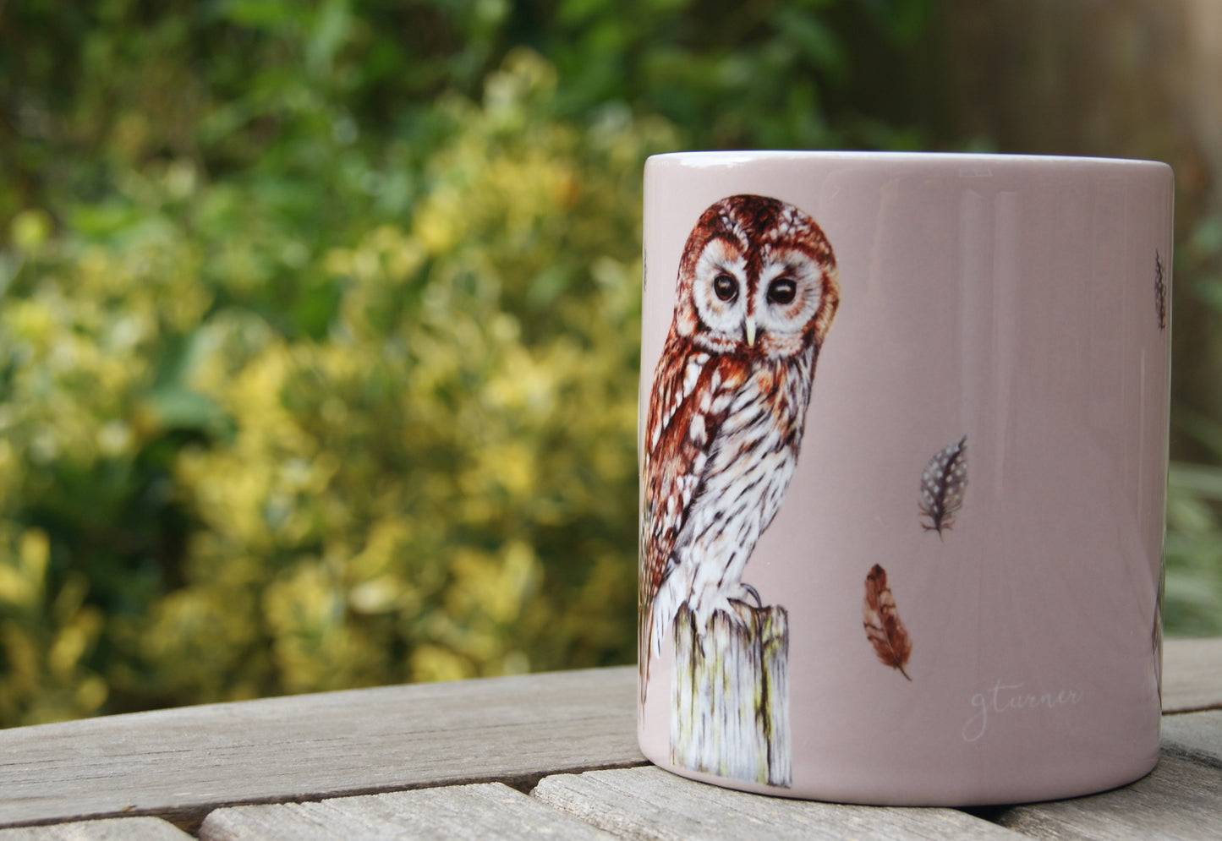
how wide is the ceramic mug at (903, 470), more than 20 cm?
nope

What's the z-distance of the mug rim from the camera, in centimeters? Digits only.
30.1

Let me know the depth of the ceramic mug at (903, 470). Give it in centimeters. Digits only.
30.2

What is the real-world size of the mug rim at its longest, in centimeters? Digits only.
7.9

